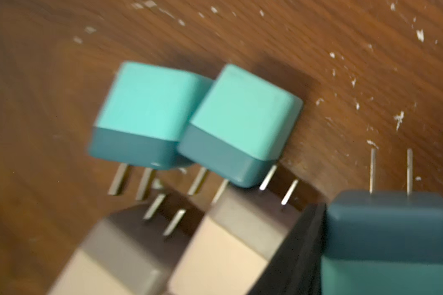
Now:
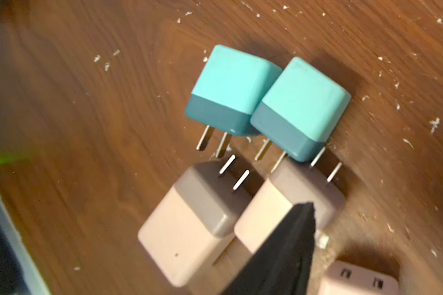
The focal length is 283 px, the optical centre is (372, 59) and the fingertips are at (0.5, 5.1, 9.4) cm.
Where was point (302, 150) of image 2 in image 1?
[248, 173]
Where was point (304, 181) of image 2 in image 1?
[252, 210]
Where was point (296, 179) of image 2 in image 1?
[242, 209]
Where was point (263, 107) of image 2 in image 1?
[193, 130]
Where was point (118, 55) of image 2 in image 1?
out of view
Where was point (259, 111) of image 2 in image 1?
[188, 136]
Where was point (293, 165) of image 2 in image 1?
[237, 193]
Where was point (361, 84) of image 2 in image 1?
[313, 87]
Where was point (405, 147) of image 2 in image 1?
[370, 149]
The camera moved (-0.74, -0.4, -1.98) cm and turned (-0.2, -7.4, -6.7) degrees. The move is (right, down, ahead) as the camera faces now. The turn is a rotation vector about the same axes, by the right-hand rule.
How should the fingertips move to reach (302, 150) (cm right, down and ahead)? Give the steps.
Same point in image 1: (248, 173)
Lens distortion: small
Without the rotation = (248, 173) rotated by (0.2, 7.4, 6.7) degrees = (278, 154)
Parallax in x = 278 - 302 = -24 px
Pixels from centre = 278 - 372 = -94 px
Depth = (focal length * move right - pixels from centre * move ahead) / parallax = (283 * (-0.74) - (-94) * (-1.98)) / (-24) = (-209.42 - 186.12) / (-24) = -395.54 / (-24) = 16.5 cm
Right of the camera: about -4.1 cm
Down from the camera: about 4.9 cm
Offset = (right, down, depth) - fingertips = (-4.1, 4.9, 16.5) - (0.5, 5.1, 9.4) = (-4.6, -0.2, 7.1) cm
Between the fingers? no
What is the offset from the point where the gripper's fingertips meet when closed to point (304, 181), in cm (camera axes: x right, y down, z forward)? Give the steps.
Same point in image 1: (252, 210)
Lens distortion: small
Without the rotation = (252, 210) rotated by (0.2, 7.4, 6.7) degrees = (278, 189)
Parallax in x = 278 - 304 = -26 px
Pixels from centre = 278 - 372 = -94 px
Depth = (focal length * move right - pixels from centre * move ahead) / parallax = (283 * (-0.74) - (-94) * (-1.98)) / (-26) = (-209.42 - 186.12) / (-26) = -395.54 / (-26) = 15.2 cm
Right of the camera: about -3.7 cm
Down from the camera: about 6.1 cm
Offset = (right, down, depth) - fingertips = (-3.7, 6.1, 15.2) - (0.5, 5.1, 9.4) = (-4.2, 1.0, 5.8) cm
Between the fingers? no
